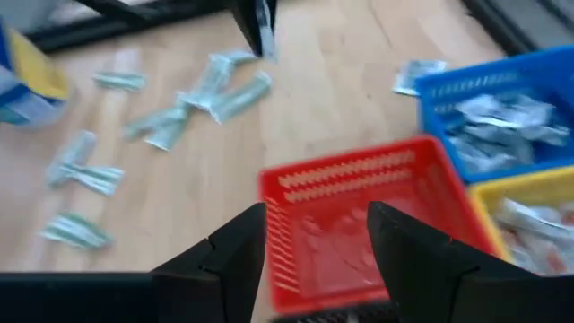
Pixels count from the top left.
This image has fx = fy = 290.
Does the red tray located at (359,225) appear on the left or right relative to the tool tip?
Right, as far as I can tell.

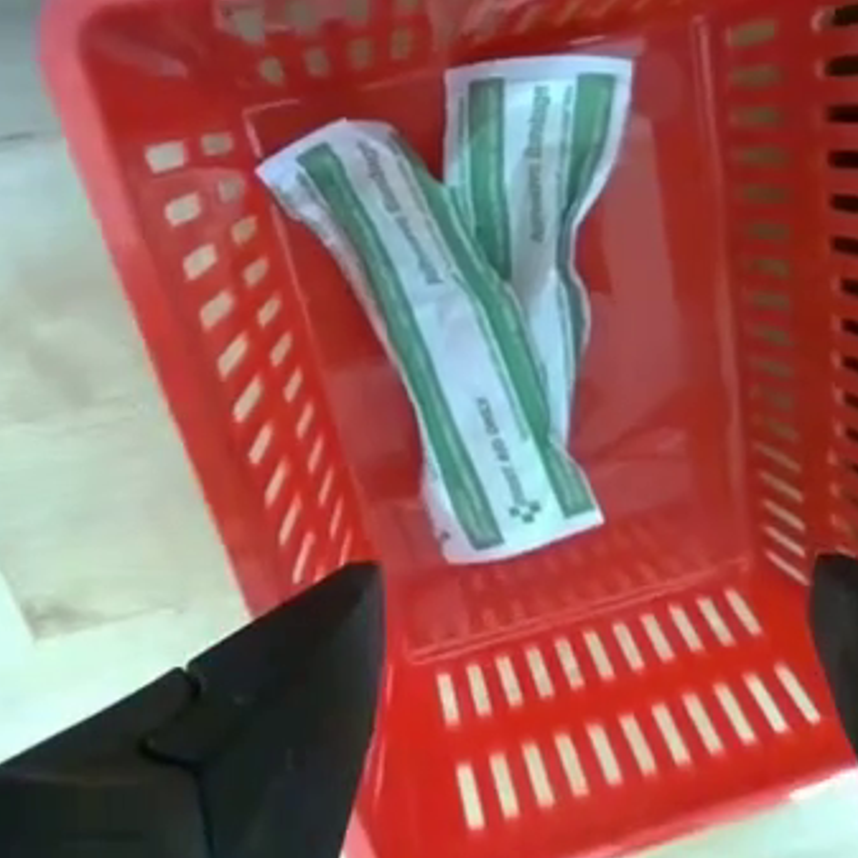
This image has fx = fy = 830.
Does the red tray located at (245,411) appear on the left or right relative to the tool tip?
Left, as far as I can tell.

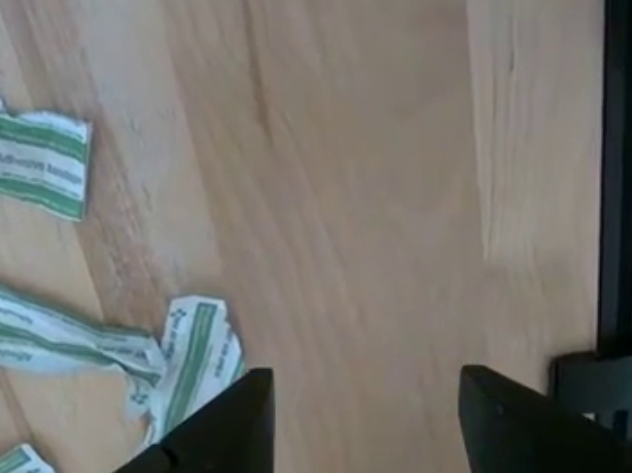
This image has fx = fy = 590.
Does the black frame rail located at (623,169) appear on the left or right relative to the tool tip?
Right, as far as I can tell.

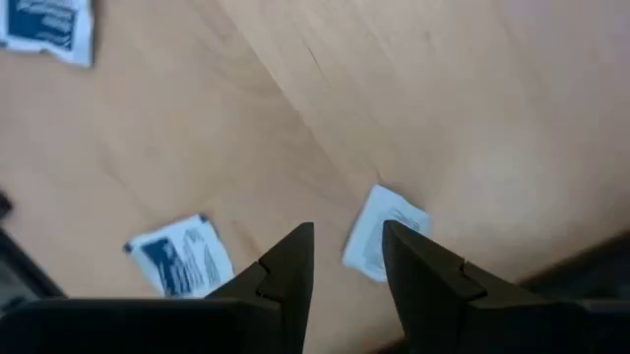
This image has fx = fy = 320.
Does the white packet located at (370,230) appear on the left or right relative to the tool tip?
Right, as far as I can tell.

